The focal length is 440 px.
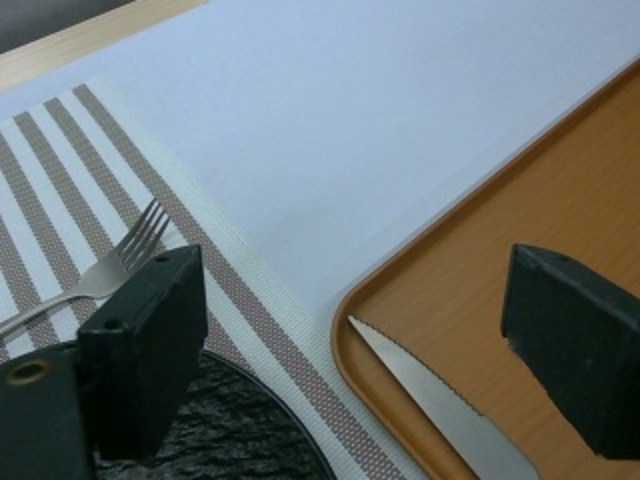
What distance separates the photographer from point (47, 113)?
31.5 centimetres

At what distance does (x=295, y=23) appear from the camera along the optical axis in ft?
1.205

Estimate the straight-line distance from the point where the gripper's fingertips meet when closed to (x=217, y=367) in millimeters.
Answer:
97

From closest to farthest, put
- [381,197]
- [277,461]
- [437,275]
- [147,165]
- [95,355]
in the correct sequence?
[95,355], [277,461], [437,275], [381,197], [147,165]

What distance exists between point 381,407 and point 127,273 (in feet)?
0.489

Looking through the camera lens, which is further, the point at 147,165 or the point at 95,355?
the point at 147,165

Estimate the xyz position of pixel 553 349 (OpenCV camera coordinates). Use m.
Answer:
(0.040, 0.019, 0.074)

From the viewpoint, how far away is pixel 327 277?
0.229m

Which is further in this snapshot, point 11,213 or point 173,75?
point 173,75

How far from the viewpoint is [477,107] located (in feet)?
0.981

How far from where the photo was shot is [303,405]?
19.2 centimetres

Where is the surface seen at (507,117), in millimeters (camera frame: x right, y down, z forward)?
(126, -83, 292)

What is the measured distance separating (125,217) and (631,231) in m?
0.286

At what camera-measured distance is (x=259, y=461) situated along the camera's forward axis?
16.5 cm

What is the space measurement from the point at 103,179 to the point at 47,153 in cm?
5.2

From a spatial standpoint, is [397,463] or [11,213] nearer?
[397,463]

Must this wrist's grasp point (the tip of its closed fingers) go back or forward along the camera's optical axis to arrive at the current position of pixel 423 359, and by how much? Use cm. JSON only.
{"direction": "forward", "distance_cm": 8.4}

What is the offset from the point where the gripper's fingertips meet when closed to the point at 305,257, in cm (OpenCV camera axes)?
(-1.8, 0.2, 12.3)

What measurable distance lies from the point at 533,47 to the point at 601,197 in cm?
15.4

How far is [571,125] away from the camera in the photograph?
0.274 metres

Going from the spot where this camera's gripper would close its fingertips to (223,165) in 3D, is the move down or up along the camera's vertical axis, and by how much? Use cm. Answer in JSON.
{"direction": "up", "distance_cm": 5.5}

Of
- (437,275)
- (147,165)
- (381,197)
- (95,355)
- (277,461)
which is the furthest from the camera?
(147,165)

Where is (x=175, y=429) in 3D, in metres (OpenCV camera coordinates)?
(-0.059, 0.078, 0.177)

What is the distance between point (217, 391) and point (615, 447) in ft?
0.485

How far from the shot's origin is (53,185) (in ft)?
0.901

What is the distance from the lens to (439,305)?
213 mm

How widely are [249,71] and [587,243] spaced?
257mm
